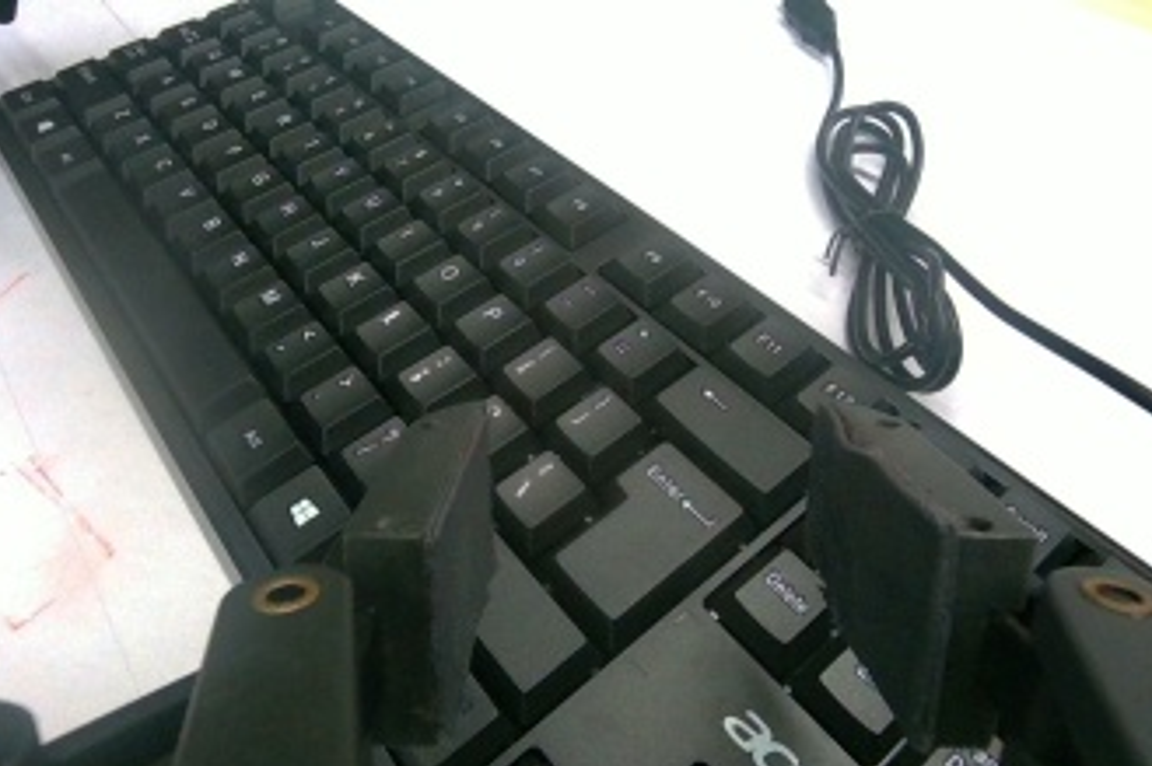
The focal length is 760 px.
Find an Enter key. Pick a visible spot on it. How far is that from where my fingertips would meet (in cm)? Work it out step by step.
Where the fingertips would meet: at (643, 463), depth ≈ 11.2 cm
Enter key: at (667, 508), depth ≈ 14.4 cm
Forward = object depth - fingertip depth = 14.4 - 11.2 = 3.2 cm
Right of the fingertips ≈ 0.7 cm
Down from the fingertips ≈ 1.1 cm
Total distance = √(forward² + right² + down²) = √(3.2² + 0.7² + 1.1²) = 3.5 cm
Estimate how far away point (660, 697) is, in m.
0.127
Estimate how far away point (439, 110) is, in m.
0.236
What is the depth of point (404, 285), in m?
0.190
